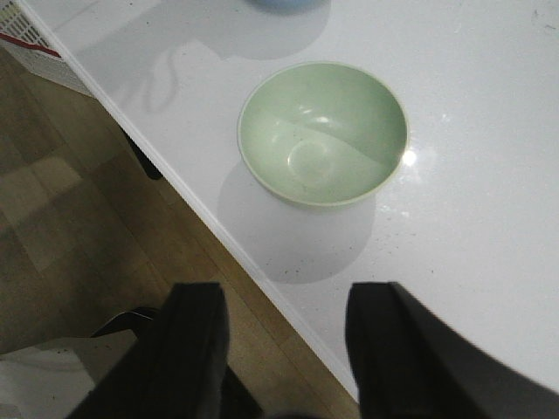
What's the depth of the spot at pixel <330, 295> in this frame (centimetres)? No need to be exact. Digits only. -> 34
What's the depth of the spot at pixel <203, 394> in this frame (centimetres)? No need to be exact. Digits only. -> 8
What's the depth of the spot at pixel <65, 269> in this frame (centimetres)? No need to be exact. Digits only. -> 120
